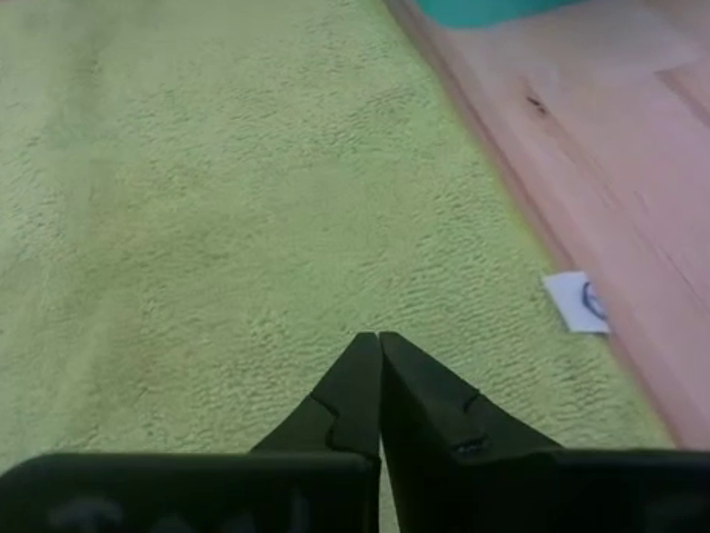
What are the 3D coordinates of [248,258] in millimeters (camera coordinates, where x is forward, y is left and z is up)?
(169, 36, 3)

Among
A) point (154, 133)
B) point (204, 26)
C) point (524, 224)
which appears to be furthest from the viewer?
point (204, 26)

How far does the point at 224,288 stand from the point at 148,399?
0.041 meters

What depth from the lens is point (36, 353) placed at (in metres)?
0.154

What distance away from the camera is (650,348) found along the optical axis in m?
0.153

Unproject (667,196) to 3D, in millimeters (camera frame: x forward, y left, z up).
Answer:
(179, -108, 24)

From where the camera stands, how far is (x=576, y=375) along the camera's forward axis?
0.150 m

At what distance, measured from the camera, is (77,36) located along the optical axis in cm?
22.7

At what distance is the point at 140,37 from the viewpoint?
0.739 ft

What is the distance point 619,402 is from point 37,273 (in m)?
0.190

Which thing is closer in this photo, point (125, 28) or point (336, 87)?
point (336, 87)

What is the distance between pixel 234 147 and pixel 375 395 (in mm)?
144

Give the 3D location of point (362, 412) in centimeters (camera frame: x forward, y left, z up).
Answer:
(6.9, -0.1, -2.0)

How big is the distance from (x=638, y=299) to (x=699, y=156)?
67 mm

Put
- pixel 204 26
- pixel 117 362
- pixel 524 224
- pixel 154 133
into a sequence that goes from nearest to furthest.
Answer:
pixel 117 362 < pixel 524 224 < pixel 154 133 < pixel 204 26

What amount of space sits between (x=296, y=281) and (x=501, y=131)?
0.098 metres

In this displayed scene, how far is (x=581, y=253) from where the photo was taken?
0.553 feet

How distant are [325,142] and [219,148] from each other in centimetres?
4.2

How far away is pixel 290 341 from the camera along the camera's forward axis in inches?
6.11

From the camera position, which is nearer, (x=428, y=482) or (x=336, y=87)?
(x=428, y=482)

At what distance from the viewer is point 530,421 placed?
0.143 metres

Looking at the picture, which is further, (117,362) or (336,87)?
(336,87)

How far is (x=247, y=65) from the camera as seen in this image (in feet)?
0.704
